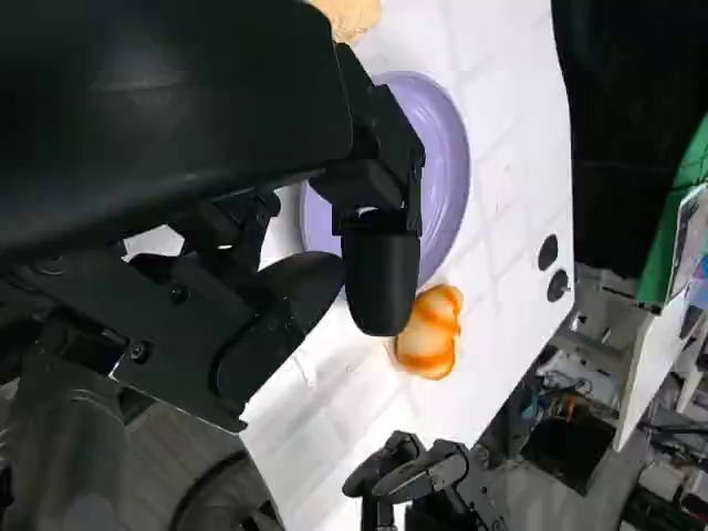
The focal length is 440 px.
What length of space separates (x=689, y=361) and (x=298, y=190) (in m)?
2.830

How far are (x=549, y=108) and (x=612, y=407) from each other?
2201mm

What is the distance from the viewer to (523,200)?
0.564m

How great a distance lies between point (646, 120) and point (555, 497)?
2.572 meters

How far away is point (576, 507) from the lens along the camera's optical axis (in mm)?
2858

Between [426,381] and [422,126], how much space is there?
29.9 centimetres

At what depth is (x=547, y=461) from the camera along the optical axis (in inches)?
90.28

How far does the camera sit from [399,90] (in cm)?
34.9

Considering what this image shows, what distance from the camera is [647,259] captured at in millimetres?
883

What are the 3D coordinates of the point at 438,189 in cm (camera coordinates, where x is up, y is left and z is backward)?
(7.6, -7.7, -42.7)

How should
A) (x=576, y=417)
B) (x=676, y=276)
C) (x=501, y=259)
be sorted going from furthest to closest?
(x=576, y=417) → (x=676, y=276) → (x=501, y=259)

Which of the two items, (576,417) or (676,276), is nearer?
(676,276)

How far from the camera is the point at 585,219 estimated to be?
0.933 meters

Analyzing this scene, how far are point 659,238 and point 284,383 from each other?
2.659ft

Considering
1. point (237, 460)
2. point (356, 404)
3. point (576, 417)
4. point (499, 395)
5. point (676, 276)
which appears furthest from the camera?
point (576, 417)

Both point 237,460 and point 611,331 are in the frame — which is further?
point 611,331

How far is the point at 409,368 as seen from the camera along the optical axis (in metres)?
0.464

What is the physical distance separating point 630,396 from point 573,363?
1.342 metres

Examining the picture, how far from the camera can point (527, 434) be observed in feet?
4.850

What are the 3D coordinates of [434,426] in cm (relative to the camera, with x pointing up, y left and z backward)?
(-21.0, -9.8, -57.2)

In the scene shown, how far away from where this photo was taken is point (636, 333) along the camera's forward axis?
3.342 feet

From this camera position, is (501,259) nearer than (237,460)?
Yes

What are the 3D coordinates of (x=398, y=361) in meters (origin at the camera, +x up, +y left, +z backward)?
(-0.101, -0.042, -0.468)
